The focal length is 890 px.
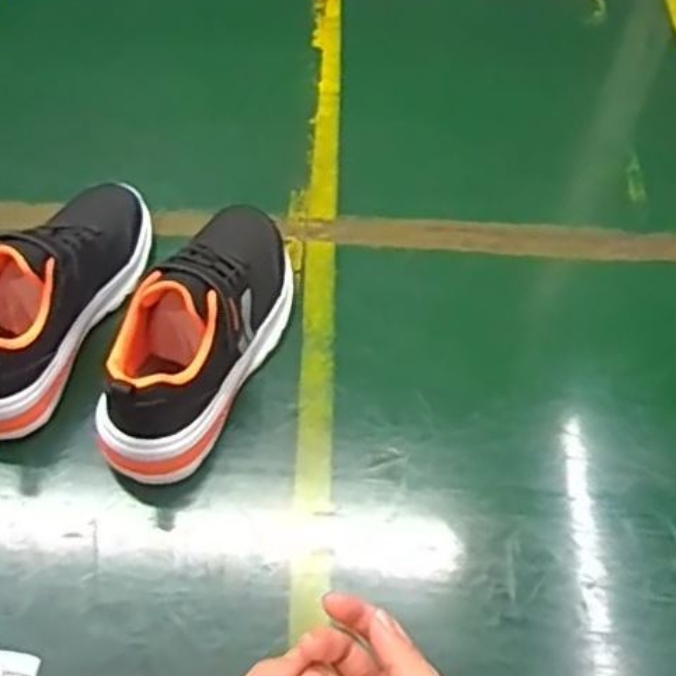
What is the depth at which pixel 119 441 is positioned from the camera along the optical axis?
1.840 feet

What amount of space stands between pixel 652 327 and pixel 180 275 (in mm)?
356

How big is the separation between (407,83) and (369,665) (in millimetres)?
555

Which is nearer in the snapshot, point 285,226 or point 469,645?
point 469,645

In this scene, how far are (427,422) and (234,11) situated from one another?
0.48 metres

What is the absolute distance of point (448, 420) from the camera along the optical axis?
631mm

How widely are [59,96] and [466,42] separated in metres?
0.40

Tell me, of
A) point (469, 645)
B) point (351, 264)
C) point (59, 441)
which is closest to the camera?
point (469, 645)

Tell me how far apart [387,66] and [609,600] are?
0.52 meters

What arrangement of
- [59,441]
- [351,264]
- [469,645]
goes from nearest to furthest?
[469,645] → [59,441] → [351,264]

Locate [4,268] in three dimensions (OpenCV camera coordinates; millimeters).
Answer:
(-227, -47, 592)

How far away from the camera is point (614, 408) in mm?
649

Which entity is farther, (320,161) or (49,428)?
(320,161)

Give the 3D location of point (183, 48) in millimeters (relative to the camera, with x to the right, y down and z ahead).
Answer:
(-149, -279, 838)

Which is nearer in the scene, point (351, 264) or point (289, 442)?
point (289, 442)

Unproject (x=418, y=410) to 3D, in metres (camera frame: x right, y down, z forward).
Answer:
(0.056, 0.050, 0.634)

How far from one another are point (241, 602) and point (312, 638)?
0.10 metres

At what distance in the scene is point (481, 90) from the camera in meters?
0.86

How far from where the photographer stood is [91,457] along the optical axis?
23.94 inches

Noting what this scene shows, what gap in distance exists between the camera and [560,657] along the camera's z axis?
54.9cm

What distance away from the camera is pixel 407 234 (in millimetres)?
720

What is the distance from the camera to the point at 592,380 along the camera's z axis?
2.161 feet

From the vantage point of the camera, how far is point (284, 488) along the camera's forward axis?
0.60 metres
